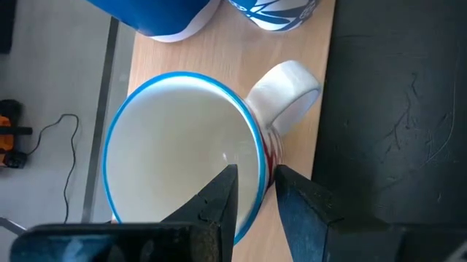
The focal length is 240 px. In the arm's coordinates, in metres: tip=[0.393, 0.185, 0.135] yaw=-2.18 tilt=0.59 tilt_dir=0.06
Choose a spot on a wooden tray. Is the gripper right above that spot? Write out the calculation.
Wooden tray: at (306, 138)
Where the gripper would land: (297, 165)
Gap right in the picture ~ 0.013 m
Gap up in the picture ~ 0.022 m
Picture right, in the arm's axes = (cos(yaw), sin(yaw)) = (cos(-2.18), sin(-2.18)) = (-0.572, -0.820)
Picture up, in the arm's axes = (-sin(yaw), cos(yaw)) = (0.820, -0.572)
Move = gap right * picture right + gap up * picture up = 0.013 * (-0.572, -0.820) + 0.022 * (0.820, -0.572) = (0.011, -0.023) m
Target = tip + move = (0.393, 0.185) + (0.011, -0.023) = (0.404, 0.162) m
Length of the move = sqrt(0.011**2 + (-0.023)**2) = 0.025 m
Lined up (within 0.02 m)? 0.025 >= 0.02, so no
